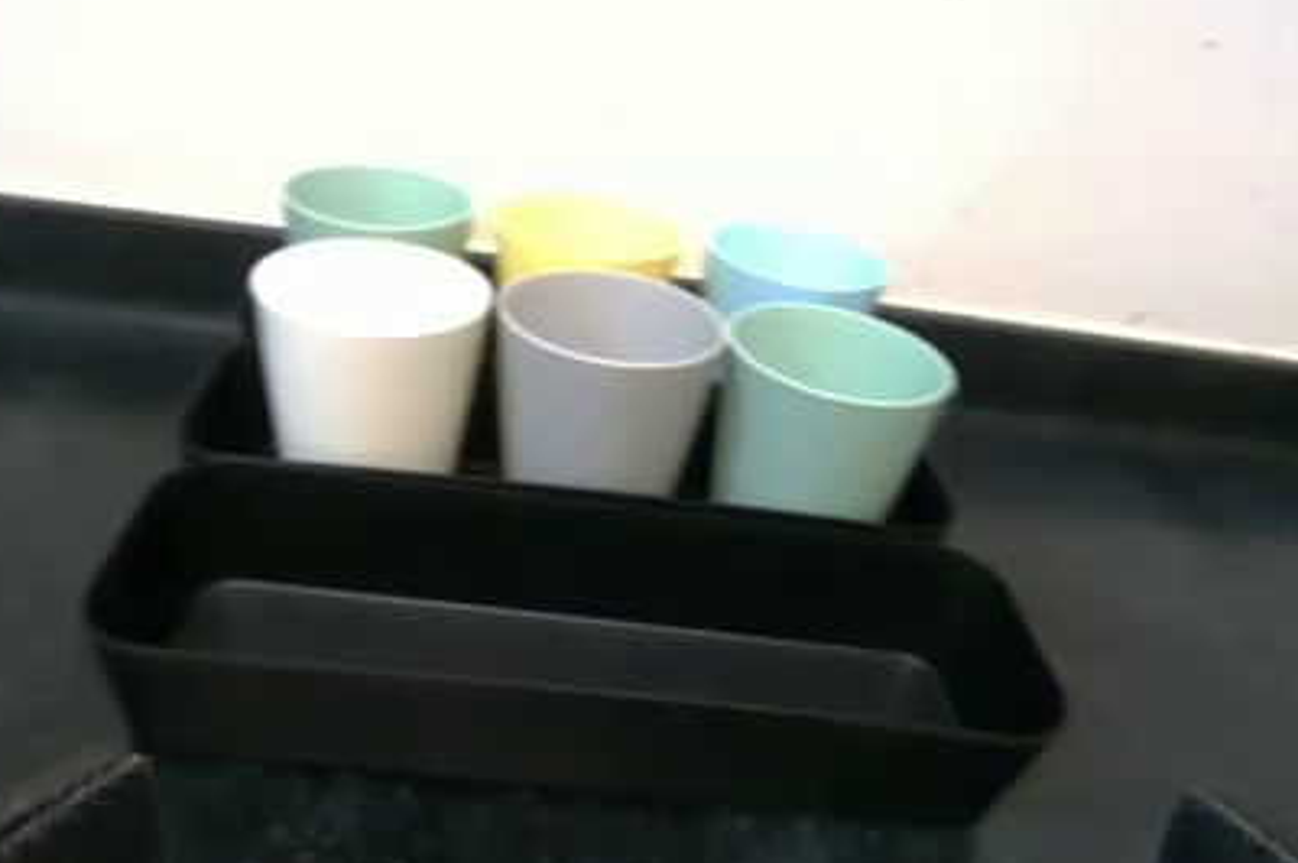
Which half of the picture would contain the part of the tray at x=420, y=624, left or right, after a flip that keeps the left and right edges where they are?
=> left
If the teal cup at x=825, y=452 is towed to the left on screen, is it being pulled toward the yellow cup at x=566, y=231?
=> yes
When passing the white cup at x=371, y=306 over to the teal cup at x=825, y=452, does the object travel rightward in the photo?
=> yes
